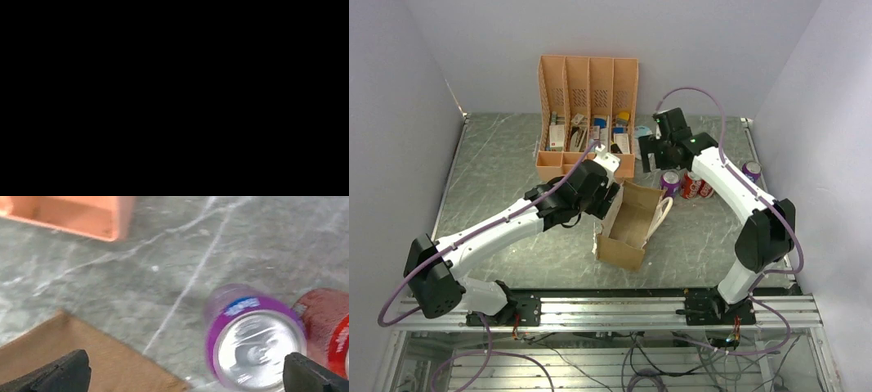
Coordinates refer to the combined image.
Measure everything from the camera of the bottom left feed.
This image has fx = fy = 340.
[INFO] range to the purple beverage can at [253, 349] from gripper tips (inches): 2.5
